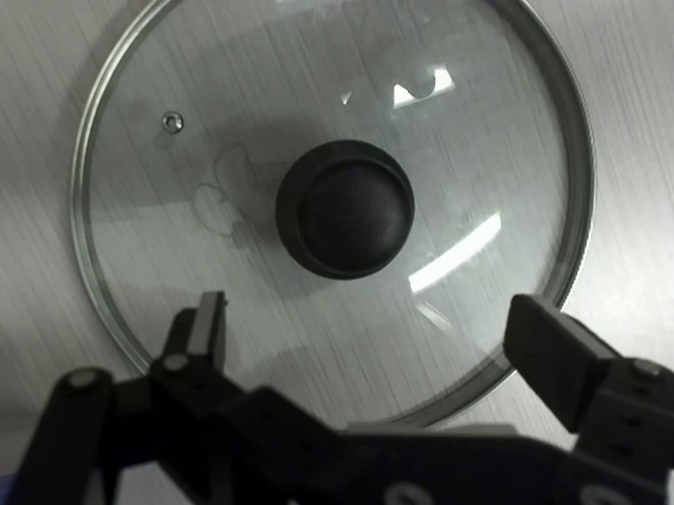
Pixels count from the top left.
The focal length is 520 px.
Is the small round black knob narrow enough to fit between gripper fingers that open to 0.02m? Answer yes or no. no
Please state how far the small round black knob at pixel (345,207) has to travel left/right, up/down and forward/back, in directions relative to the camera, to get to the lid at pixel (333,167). 0.005m left, then 0.016m up, then 0.001m forward
